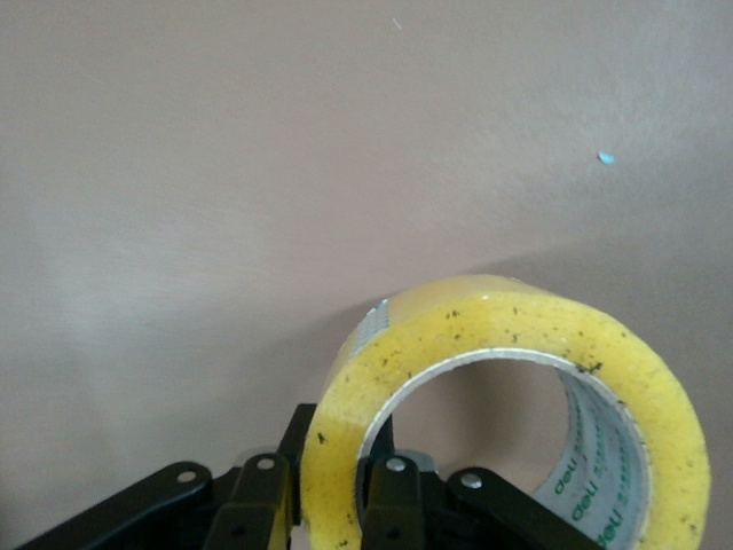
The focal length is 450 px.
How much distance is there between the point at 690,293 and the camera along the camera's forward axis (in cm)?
21.3

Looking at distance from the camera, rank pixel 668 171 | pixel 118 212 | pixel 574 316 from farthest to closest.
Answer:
pixel 118 212, pixel 668 171, pixel 574 316

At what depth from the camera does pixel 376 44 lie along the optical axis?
213 millimetres

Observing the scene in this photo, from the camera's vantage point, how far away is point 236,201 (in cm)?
22.4

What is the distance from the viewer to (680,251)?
0.212 meters

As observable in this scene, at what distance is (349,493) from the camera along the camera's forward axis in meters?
0.120

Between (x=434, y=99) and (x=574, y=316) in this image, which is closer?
(x=574, y=316)

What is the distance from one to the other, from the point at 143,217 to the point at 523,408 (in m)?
0.218

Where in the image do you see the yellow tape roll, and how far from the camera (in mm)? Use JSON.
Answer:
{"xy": [504, 389], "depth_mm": 223}

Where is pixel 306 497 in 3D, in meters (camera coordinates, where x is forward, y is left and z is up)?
(0.121, 0.017, -0.060)

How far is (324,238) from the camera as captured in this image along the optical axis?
0.732 ft

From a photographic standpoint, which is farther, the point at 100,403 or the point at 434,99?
the point at 100,403

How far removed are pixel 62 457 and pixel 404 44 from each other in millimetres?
284

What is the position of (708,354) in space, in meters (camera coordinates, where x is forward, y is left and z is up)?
(0.215, -0.165, -0.037)

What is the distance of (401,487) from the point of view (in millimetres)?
108

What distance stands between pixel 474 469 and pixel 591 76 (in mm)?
189

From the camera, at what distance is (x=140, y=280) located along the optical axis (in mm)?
232

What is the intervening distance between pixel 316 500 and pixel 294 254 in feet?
0.425
